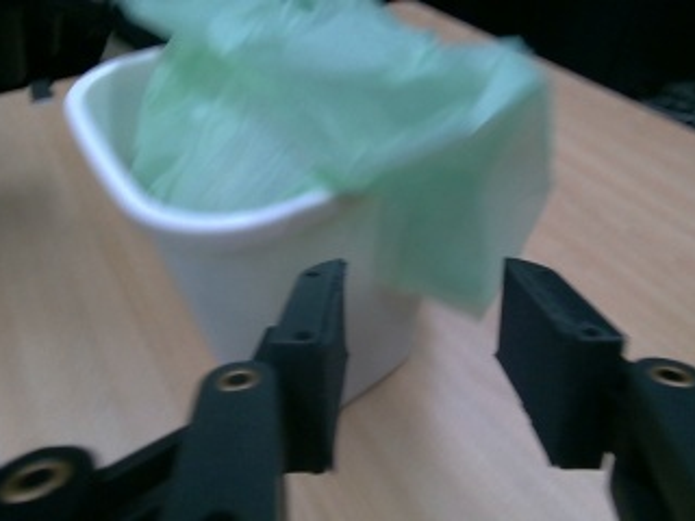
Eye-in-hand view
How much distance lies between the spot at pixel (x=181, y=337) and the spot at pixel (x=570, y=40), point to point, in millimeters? 1604 mm
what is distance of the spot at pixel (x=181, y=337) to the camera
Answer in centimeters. 29.3 cm
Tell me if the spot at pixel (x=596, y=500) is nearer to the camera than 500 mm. yes
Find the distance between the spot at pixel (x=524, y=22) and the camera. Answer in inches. 58.1 in
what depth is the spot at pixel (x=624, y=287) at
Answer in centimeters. 30.9 cm
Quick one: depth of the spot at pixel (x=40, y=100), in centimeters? 49.8 cm
